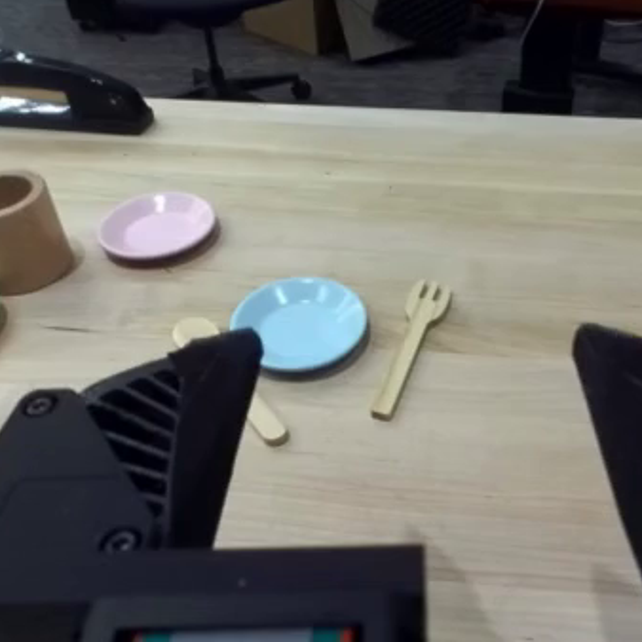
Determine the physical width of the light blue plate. 3.2 inches
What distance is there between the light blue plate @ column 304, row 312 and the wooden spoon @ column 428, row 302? 3.0 inches
